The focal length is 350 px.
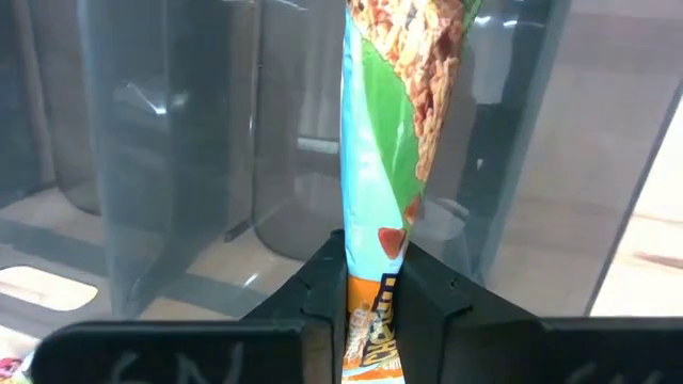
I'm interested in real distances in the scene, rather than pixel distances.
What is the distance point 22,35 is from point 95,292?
0.555ft

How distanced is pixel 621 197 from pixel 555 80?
5.6cm

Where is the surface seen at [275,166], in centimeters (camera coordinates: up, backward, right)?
(1.2, -18.0, -3.3)

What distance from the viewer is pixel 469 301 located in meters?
0.064

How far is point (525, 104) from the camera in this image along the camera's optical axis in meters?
0.141

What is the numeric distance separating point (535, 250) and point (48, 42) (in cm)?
27.7

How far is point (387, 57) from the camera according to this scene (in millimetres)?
68

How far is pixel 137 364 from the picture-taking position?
0.034m

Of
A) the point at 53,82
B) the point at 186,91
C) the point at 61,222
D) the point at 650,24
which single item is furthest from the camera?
the point at 61,222

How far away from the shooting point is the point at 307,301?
64 mm

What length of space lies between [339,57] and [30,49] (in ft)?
0.590

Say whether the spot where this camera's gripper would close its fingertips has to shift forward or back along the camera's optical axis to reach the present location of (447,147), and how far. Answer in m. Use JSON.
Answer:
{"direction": "forward", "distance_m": 0.046}

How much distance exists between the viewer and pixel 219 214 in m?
0.194

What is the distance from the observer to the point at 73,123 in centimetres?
20.6

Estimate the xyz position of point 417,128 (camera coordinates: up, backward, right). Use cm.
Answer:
(1.3, -7.3, 1.6)

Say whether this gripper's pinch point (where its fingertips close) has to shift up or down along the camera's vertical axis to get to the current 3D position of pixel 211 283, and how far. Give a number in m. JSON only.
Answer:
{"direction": "down", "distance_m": 0.039}

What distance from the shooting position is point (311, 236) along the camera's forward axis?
18.6 centimetres

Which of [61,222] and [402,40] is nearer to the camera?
[402,40]

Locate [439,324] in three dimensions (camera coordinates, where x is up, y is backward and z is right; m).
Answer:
(-0.025, -0.065, 0.019)

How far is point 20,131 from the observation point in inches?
8.28

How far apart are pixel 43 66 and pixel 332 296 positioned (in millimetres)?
235

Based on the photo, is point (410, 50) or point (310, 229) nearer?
point (410, 50)

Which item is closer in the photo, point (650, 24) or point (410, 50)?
point (410, 50)

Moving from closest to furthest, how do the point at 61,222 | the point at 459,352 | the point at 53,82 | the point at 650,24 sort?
the point at 459,352
the point at 650,24
the point at 53,82
the point at 61,222

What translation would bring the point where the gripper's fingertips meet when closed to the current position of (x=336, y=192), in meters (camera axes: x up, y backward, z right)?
(0.017, -0.067, -0.012)

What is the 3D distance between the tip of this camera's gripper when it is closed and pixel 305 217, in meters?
0.080
